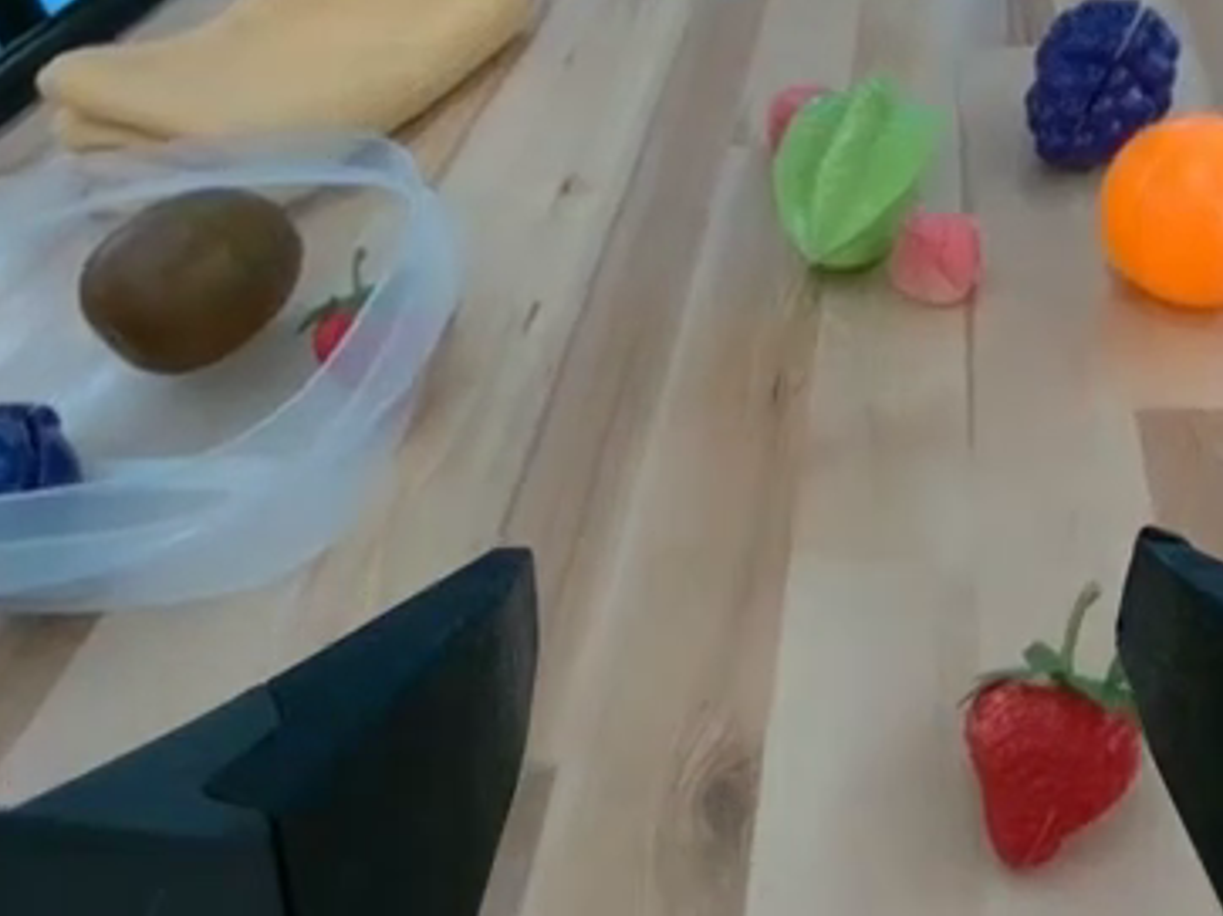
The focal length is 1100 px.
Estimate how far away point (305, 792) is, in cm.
6.1
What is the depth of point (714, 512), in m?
0.283
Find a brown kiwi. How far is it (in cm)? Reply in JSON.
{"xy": [187, 275], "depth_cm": 31.4}
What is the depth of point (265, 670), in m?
0.261
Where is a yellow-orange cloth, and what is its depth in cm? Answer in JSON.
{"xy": [376, 15], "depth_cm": 48.9}
